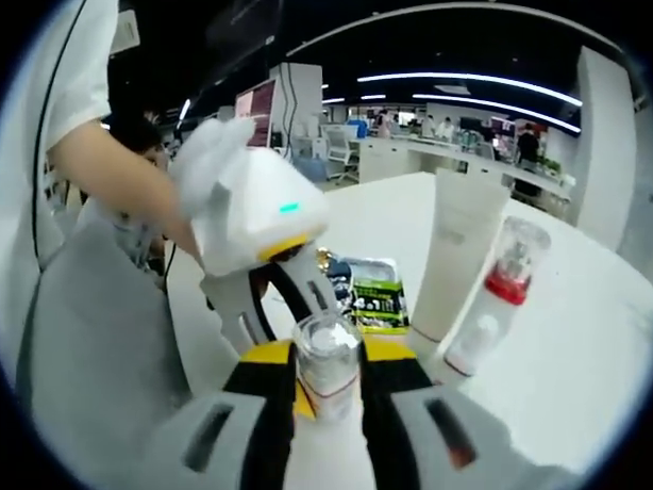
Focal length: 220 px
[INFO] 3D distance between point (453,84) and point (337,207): 226.3 inches
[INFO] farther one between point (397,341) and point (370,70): Point (370,70)
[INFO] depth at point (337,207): 23.6 inches
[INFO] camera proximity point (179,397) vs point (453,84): Point (179,397)
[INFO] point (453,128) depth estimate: 153.8 inches
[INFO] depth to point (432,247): 6.8 inches
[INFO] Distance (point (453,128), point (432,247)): 209.6 inches
